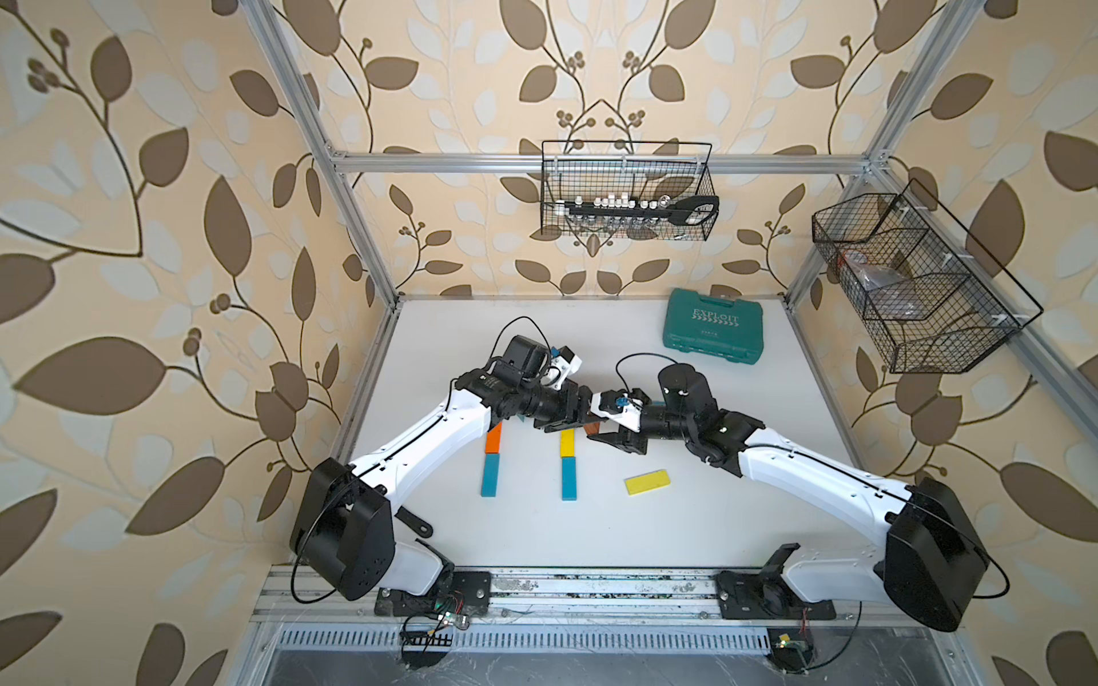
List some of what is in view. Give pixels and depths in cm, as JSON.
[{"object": "socket rail with sockets", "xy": [616, 209], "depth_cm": 83.5}, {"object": "long yellow block", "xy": [649, 481], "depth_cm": 89.1}, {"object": "green plastic tool case", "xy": [693, 323], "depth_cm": 111.0}, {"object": "plastic bag in basket", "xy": [885, 292], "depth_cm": 71.2}]
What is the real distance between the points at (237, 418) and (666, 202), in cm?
84.8
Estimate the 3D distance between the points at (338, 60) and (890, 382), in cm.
129.7
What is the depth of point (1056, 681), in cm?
59.2
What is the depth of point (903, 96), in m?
0.825
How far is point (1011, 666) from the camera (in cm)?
65.0
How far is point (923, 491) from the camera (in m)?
0.442
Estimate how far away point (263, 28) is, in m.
0.737
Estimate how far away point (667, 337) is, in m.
1.091
